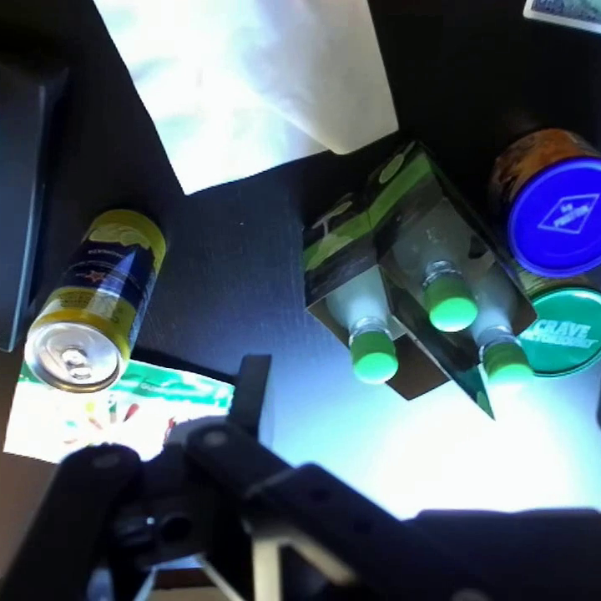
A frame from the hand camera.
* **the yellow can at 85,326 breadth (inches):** 2
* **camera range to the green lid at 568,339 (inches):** 19
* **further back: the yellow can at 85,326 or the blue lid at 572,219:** blue lid
